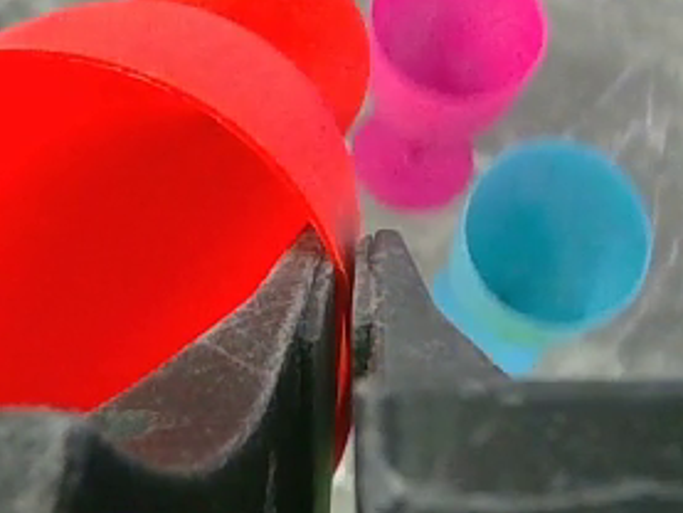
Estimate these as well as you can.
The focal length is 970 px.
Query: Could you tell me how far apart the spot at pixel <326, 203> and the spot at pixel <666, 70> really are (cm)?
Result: About 54.7 cm apart.
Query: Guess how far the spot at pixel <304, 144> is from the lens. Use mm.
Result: 137 mm.
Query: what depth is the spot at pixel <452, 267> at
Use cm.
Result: Maybe 43.2 cm.
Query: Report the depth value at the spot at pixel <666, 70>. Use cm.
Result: About 62.1 cm from the camera.
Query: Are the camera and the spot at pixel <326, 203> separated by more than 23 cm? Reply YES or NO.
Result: NO
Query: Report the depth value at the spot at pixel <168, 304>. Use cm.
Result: About 19.3 cm from the camera.
